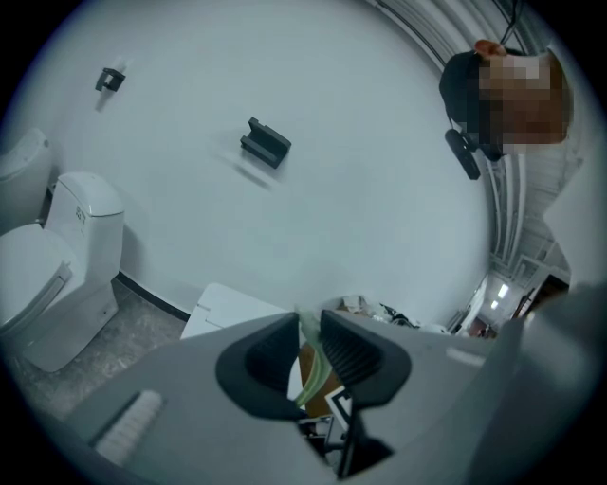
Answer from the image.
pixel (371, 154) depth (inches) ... 23
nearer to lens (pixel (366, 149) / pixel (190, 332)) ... pixel (190, 332)
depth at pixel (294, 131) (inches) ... 19
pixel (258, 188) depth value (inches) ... 22
